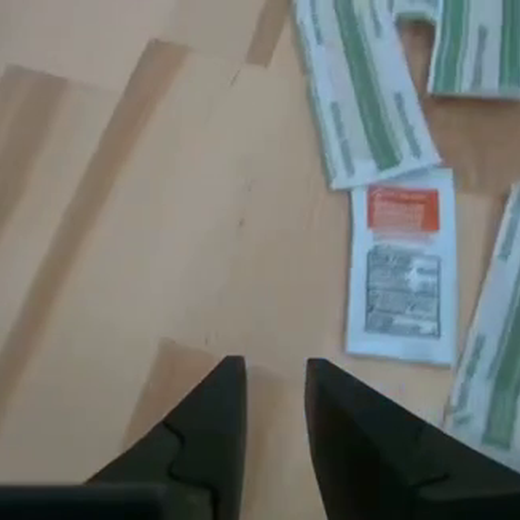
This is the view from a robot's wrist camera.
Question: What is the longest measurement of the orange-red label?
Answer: ~2.1cm.

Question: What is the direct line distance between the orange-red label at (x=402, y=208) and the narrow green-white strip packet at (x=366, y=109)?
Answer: ~3.7cm.

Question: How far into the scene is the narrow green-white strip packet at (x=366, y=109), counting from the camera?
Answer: ~17.2cm.

